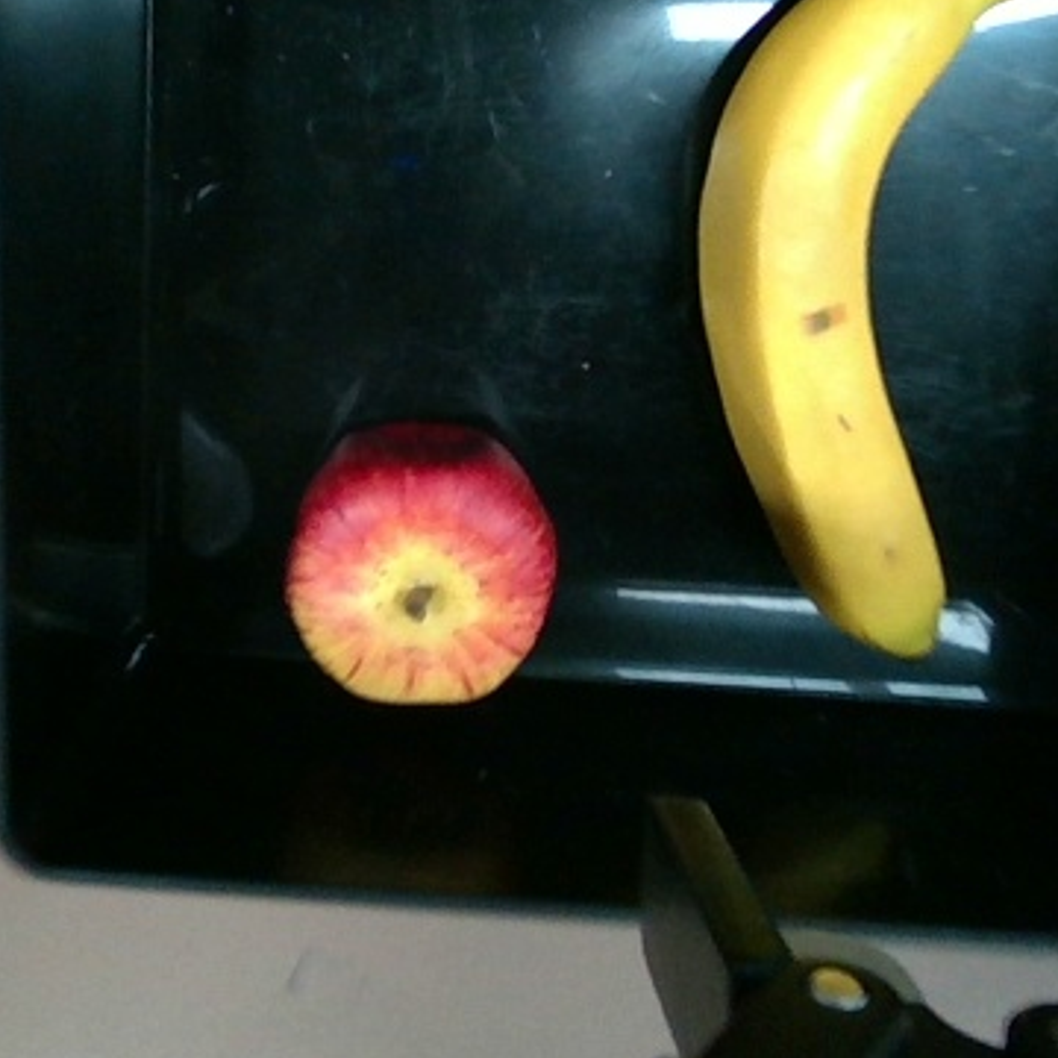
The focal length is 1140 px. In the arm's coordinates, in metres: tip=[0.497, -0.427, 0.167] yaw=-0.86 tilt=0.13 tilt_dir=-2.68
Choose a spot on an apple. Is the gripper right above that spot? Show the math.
Apple: at (424, 565)
Going straight down, the gripper lands at: (350, 594)
Offset right in the picture ≈ 0.018 m
Offset up in the picture ≈ 0.007 m
Picture right, in the arm's axes = (cos(yaw), sin(yaw)) = (cos(-0.86), sin(-0.86)) = (0.652, -0.758)
Picture up, in the arm's axes = (-sin(yaw), cos(yaw)) = (0.758, 0.652)
Move = offset right * picture right + offset up * picture up = 0.018 * (0.652, -0.758) + 0.007 * (0.758, 0.652) = (0.017, -0.009) m
New position = tip + move = (0.497, -0.427) + (0.017, -0.009) = (0.514, -0.436) m
Length of the move = sqrt(0.017^2 + (-0.009)^2) = 0.019 m
Lined up (within 0.02 m)? 0.019 < 0.02, so yes
